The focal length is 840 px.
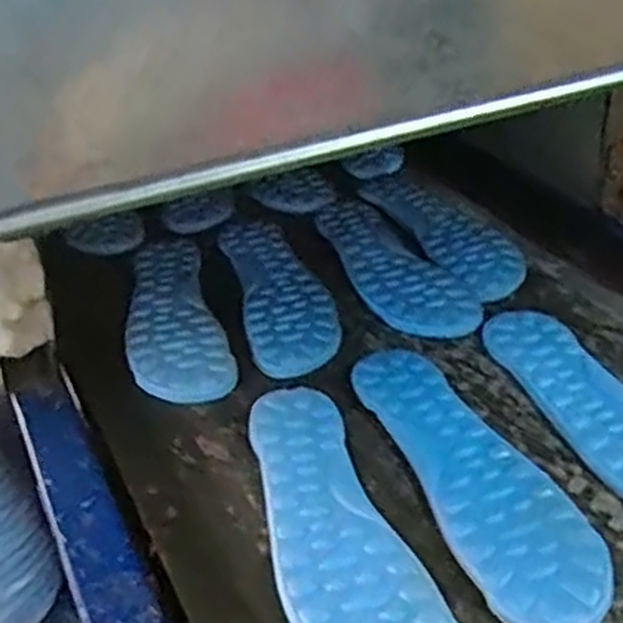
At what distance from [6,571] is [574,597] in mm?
532

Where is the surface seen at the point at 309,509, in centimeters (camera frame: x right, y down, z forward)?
(-0.2, 12.3, 52.6)

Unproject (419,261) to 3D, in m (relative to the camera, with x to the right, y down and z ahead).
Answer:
(0.097, -0.045, 0.766)

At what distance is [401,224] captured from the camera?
81.9cm

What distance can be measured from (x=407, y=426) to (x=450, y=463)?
1.73 inches

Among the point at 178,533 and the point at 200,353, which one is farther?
the point at 200,353

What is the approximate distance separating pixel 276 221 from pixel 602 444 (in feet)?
1.293

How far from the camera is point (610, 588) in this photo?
1.550 feet

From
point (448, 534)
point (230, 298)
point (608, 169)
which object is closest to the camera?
point (448, 534)

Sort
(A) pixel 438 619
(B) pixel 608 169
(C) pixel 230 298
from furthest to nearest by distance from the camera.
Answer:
(B) pixel 608 169 > (C) pixel 230 298 > (A) pixel 438 619

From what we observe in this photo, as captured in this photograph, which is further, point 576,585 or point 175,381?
point 175,381

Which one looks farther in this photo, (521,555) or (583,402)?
(583,402)

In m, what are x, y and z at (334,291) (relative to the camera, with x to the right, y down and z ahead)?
(0.020, -0.017, 0.731)

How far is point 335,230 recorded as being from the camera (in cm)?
82.2

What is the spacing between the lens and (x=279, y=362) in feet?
2.143

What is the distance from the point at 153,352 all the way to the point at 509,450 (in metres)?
0.281

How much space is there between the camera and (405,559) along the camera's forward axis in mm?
494

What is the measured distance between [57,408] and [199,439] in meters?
0.114

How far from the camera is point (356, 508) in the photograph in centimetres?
52.9

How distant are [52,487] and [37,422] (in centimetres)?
7.3

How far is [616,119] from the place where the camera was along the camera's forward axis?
30.84 inches

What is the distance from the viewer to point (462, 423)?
1.923 feet

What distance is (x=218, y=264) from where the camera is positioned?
0.776 m
